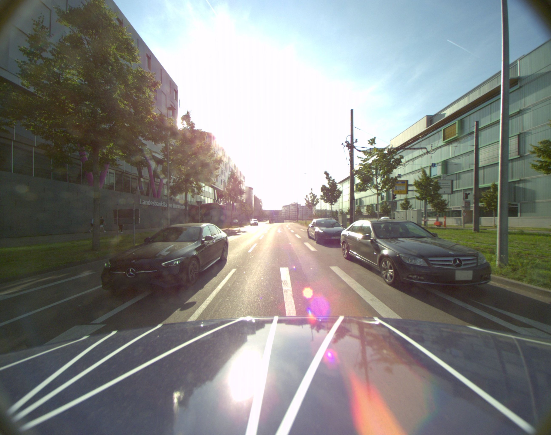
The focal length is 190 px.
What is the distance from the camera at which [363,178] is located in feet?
39.7

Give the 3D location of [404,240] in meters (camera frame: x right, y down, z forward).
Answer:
(3.67, 0.60, 5.57)

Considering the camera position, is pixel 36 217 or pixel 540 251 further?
pixel 36 217

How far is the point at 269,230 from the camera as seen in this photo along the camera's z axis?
24.9 meters

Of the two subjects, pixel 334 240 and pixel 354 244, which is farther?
pixel 334 240

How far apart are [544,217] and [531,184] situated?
5.24m

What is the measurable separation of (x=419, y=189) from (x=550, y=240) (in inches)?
428

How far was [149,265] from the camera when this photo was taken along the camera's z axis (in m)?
4.02

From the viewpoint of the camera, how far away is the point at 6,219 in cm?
1415

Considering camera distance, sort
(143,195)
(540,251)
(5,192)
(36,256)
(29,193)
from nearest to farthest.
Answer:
1. (540,251)
2. (36,256)
3. (5,192)
4. (29,193)
5. (143,195)

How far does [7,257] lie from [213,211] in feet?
170

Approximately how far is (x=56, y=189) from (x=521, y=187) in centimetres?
5923

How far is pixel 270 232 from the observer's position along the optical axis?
71.7 ft

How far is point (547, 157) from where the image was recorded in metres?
11.0

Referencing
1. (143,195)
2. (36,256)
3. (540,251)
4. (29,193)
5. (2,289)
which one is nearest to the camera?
(2,289)

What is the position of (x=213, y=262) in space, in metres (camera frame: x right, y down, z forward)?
(-1.96, 1.31, 5.97)

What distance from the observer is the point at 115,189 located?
2558 centimetres

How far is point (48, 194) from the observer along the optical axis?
54.9 ft

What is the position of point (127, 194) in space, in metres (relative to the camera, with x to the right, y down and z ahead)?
(-19.71, -3.36, 25.57)

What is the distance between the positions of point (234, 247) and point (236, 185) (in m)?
28.8

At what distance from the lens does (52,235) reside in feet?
55.5

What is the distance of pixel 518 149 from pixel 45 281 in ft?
173

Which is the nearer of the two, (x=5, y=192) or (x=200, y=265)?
(x=200, y=265)
